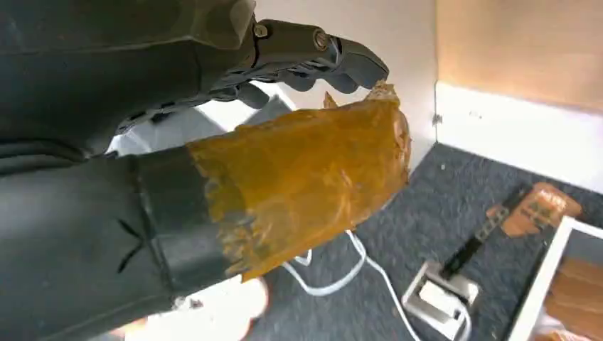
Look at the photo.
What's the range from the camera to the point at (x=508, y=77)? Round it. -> 76 cm.
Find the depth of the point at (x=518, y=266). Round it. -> 62 cm.
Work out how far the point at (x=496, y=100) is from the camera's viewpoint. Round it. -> 81 cm.
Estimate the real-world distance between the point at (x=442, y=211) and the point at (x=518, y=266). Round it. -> 20 cm.
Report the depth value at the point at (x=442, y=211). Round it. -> 76 cm.
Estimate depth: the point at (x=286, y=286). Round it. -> 74 cm.
